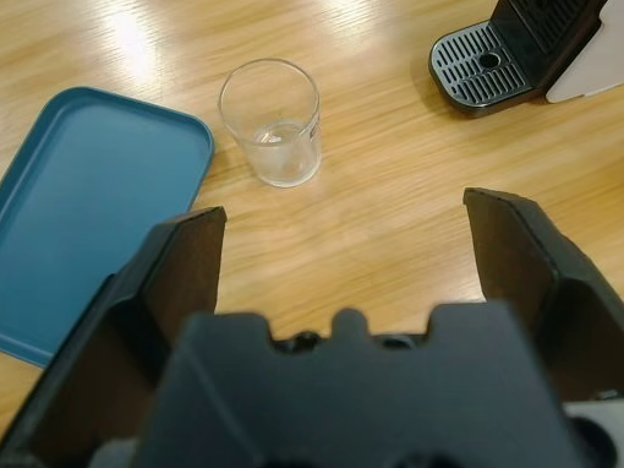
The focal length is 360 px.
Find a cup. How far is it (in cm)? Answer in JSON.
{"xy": [271, 101], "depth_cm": 33.4}
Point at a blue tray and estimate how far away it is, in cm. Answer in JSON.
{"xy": [107, 166], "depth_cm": 33.5}
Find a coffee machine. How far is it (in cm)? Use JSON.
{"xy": [607, 0], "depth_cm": 23.4}
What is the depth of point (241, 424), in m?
0.045
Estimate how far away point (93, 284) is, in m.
0.306
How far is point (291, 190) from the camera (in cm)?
33.1
